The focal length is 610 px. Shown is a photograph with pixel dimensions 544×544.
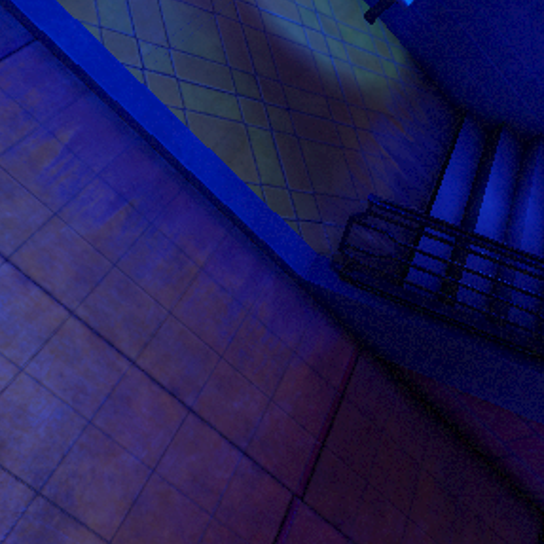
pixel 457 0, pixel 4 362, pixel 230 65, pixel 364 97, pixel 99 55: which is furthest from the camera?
pixel 457 0

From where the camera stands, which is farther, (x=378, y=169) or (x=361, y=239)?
(x=378, y=169)

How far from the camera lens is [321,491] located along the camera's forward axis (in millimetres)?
6161

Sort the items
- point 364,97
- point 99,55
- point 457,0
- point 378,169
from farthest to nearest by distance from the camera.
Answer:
point 457,0 > point 364,97 > point 378,169 > point 99,55

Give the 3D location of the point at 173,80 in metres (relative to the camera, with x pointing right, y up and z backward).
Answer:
(-1.17, 2.23, -7.36)

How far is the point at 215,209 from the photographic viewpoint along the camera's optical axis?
700 centimetres

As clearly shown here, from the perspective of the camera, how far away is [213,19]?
329 inches

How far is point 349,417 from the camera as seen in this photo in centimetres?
686

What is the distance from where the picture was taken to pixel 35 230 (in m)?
5.51

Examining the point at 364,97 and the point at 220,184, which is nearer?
the point at 220,184

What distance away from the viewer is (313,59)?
9.49 m

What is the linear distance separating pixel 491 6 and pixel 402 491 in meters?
8.30

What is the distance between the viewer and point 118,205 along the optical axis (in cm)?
620

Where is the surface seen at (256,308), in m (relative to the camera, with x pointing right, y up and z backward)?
(-0.17, -0.42, -6.73)

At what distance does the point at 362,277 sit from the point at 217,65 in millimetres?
3312

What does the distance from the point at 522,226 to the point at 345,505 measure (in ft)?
18.0

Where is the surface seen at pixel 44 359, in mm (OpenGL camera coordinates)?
(-1911, -747, -5038)

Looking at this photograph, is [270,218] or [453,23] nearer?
[270,218]

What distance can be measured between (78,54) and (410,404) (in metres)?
5.59

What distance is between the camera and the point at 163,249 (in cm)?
631

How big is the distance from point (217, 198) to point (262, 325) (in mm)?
1534

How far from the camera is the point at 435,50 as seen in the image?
11474 mm

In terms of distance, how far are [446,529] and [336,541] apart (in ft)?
5.84
